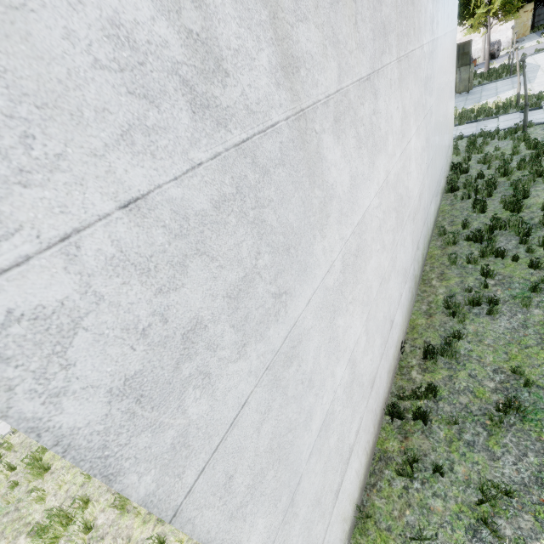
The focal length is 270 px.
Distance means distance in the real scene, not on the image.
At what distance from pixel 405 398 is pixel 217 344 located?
513cm

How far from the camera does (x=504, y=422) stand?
14.7 ft

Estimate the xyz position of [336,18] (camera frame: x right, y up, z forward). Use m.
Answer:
(0.57, 2.24, 2.40)

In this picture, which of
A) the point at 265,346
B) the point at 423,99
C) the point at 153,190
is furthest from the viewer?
the point at 423,99

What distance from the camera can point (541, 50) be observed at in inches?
1158

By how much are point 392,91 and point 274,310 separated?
13.1 feet

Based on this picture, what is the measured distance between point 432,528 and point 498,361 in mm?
3198

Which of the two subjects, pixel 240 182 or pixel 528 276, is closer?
pixel 240 182

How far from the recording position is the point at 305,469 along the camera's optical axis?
101 inches

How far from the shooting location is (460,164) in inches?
471

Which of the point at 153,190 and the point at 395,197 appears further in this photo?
the point at 395,197

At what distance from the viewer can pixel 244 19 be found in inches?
59.6

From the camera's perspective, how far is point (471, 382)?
513cm

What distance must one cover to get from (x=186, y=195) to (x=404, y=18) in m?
5.26

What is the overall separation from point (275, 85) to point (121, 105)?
3.68 feet

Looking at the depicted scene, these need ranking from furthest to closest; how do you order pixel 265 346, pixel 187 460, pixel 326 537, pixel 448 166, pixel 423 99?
1. pixel 448 166
2. pixel 423 99
3. pixel 326 537
4. pixel 265 346
5. pixel 187 460

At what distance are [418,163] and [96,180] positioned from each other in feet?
22.4

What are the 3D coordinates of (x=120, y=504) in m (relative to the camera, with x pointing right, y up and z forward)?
(-2.87, -4.40, 5.15)

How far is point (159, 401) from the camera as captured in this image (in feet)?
4.12

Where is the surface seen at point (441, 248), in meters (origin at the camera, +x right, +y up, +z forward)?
(5.29, 0.73, 8.48)

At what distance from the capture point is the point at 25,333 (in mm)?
856

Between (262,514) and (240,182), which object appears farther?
(262,514)

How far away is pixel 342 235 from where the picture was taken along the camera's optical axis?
2879 millimetres
